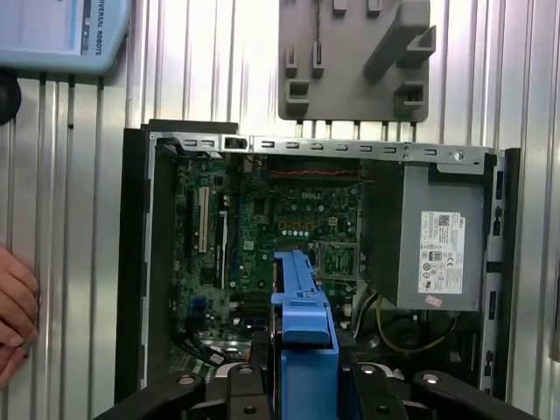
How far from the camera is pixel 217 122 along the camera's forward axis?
342 millimetres

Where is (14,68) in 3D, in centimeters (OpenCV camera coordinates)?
(-35.0, -19.3, 45.6)

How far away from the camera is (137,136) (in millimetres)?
307

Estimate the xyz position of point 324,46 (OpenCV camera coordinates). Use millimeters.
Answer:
(64, -230, 475)

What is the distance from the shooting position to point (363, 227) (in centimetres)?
46.1

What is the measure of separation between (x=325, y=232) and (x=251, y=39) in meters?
0.29

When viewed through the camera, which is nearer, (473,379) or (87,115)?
(473,379)

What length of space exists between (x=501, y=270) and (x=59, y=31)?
0.59 metres

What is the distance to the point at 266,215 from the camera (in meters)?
0.47

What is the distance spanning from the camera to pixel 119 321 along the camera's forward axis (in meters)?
0.31

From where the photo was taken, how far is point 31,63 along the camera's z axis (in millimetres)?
446

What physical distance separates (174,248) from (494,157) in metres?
0.38

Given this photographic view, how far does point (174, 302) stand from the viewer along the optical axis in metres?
0.46

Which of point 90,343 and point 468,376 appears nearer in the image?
point 468,376

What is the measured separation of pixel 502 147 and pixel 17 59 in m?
0.67

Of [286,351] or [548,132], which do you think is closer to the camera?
[286,351]

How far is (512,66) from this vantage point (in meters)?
0.49

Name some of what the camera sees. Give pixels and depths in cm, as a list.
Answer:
- silver power supply (437,249): 32.9 cm
